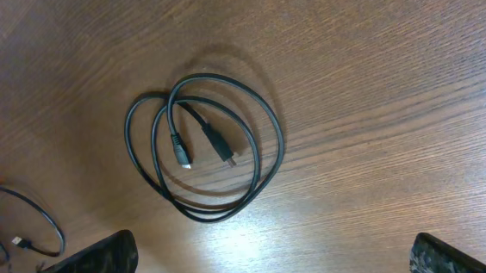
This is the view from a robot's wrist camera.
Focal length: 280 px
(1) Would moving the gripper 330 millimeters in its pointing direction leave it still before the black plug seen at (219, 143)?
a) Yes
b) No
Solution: b
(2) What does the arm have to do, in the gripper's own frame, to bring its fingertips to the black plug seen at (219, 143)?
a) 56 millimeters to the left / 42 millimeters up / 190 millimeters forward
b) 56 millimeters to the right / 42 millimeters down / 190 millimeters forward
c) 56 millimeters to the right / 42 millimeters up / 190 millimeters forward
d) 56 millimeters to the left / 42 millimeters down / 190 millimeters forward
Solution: d
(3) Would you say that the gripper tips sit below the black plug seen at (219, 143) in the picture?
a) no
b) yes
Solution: b
